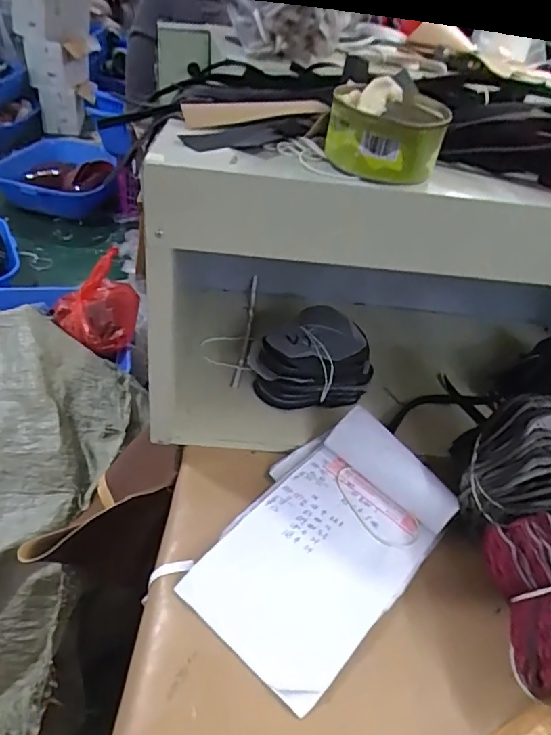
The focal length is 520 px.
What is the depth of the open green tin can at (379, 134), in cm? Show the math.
Edges: (326, 129), (447, 128)
Actual span ≈ 8.5 cm
Span in the image = √((447 - 326)² + (129 - 128)²) = 121 px
Distance from the camera = focal length · actual span / span in the image = 520 · 8.5 / 121 = 36.5 cm
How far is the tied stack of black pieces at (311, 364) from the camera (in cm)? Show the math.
Edges: (248, 358), (370, 357)
Actual span ≈ 13.5 cm
Span in the image = √((370 - 248)² + (358 - 357)²) = 122 px
Distance from the camera = focal length · actual span / span in the image = 520 · 13.5 / 122 = 57.5 cm
